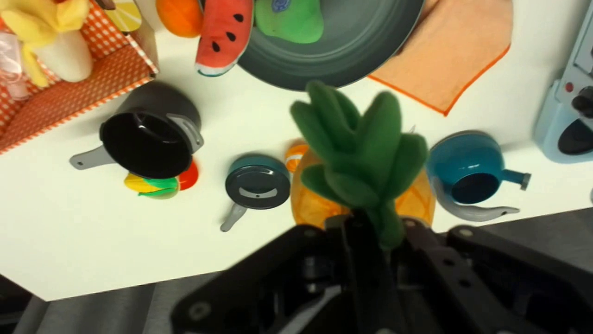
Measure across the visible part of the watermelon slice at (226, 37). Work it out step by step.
Real size ≈ 4.9 cm
Opposite edges: (201, 33), (248, 41)
Size in pixels = sqrt((248 - 201)^2 + (41 - 33)^2) = 48 px
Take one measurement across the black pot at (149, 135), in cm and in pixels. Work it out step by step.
Real size ≈ 11.1 cm
Opposite edges: (112, 115), (177, 175)
Size in pixels = sqrt((177 - 112)^2 + (175 - 115)^2) = 88 px
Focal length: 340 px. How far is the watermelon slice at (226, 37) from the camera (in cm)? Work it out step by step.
Distance = focal length * real size / size in pixels = 340 * 4.9 / 48 = 34.7 cm
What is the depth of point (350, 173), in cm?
13.6
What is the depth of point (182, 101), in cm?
46.5
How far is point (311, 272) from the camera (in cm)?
12.2
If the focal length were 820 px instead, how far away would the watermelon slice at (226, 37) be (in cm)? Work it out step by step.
Distance = focal length * real size / size in pixels = 820 * 4.9 / 48 = 83.7 cm
